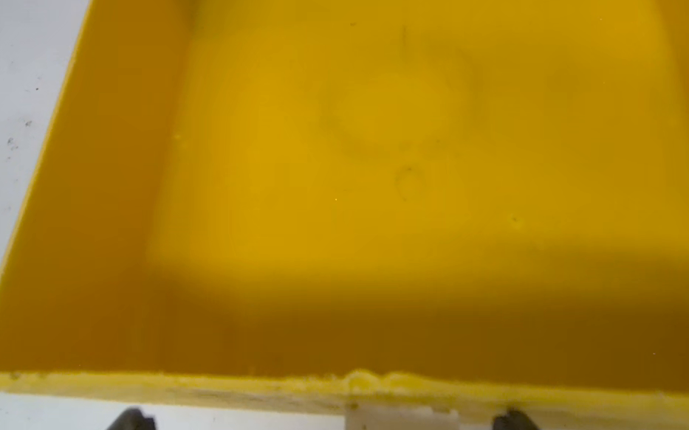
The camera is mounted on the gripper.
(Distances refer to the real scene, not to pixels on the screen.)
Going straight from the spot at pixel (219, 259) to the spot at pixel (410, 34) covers 102mm.
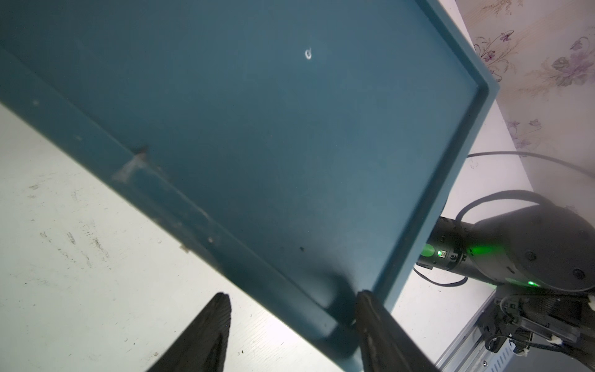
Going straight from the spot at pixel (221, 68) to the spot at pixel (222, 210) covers 62mm.
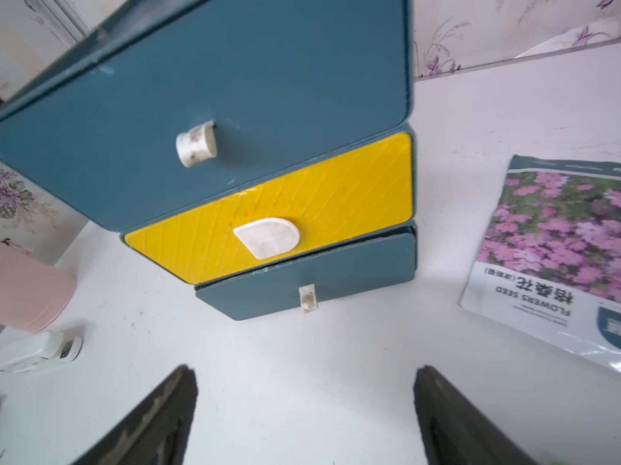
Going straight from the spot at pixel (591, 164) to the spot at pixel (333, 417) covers 306mm.
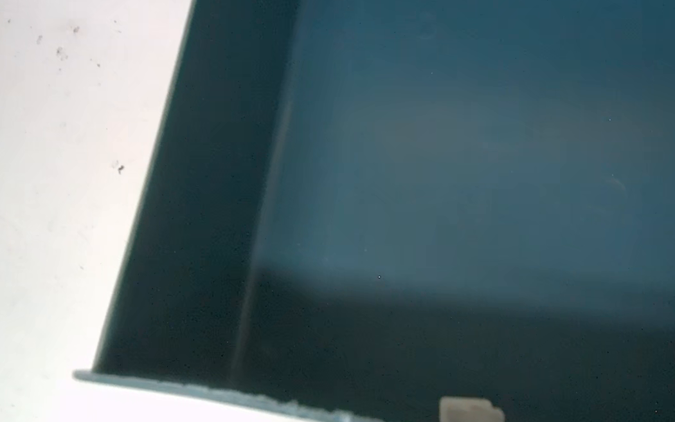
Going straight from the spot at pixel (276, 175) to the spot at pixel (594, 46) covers 122mm.
